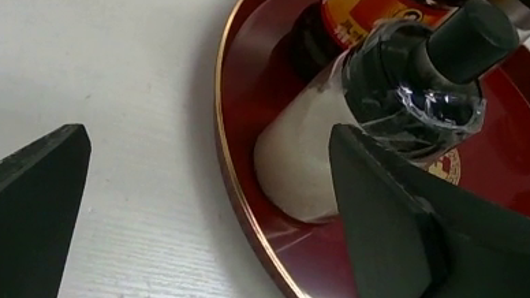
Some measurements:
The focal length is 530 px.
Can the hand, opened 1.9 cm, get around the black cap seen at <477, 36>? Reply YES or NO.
NO
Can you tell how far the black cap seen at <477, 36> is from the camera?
7.4 in
